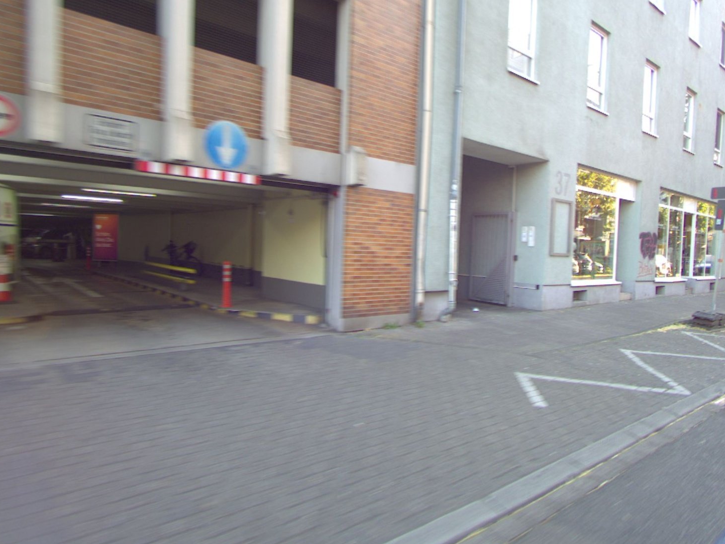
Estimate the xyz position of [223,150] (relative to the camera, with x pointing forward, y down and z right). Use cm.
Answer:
(611, -145, -173)

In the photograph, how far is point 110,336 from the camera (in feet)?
20.2

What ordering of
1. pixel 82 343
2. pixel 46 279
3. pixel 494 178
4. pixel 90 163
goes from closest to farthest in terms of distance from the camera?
pixel 90 163 < pixel 82 343 < pixel 494 178 < pixel 46 279

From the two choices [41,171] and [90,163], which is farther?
[41,171]

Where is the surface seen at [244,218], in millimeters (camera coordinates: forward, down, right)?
(13128, -1372, -3148)

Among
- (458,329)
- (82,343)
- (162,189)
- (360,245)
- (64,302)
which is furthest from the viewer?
(162,189)

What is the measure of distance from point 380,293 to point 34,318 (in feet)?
16.6

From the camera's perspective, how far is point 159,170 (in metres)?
5.68

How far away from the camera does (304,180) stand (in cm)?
716

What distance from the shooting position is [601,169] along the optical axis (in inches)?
491

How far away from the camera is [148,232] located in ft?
58.2

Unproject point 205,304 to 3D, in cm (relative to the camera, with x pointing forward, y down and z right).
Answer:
(905, 56, -286)

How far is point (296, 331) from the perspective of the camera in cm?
725

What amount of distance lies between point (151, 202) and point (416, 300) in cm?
1017

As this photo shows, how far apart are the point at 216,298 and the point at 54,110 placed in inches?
205

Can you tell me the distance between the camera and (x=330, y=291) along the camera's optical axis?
7.74 m

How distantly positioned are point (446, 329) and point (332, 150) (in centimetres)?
327

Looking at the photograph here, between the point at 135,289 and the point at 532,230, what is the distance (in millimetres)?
9211

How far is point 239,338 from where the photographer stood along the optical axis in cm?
657

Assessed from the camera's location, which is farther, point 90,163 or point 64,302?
point 64,302

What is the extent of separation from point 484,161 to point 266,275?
5890 mm

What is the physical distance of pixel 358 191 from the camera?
24.6 ft

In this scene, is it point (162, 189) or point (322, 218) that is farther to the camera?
point (162, 189)
